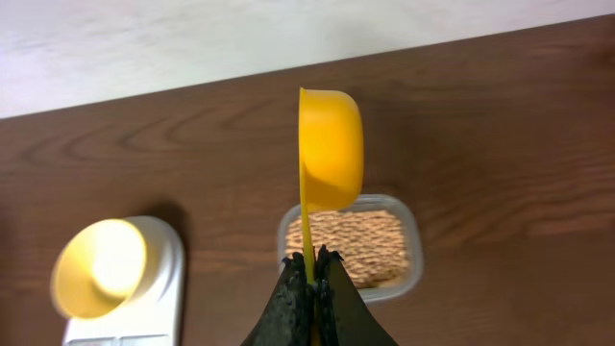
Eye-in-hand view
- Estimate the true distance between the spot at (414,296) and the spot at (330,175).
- Straight line: 14 inches.
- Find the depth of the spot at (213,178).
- About 20 inches.
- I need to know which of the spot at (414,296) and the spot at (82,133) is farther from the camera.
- It's the spot at (82,133).
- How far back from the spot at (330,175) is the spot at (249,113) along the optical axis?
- Estimated 17 inches.
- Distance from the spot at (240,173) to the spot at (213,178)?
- The distance is about 2 inches.
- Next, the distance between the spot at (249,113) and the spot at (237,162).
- Around 4 inches, point to point.
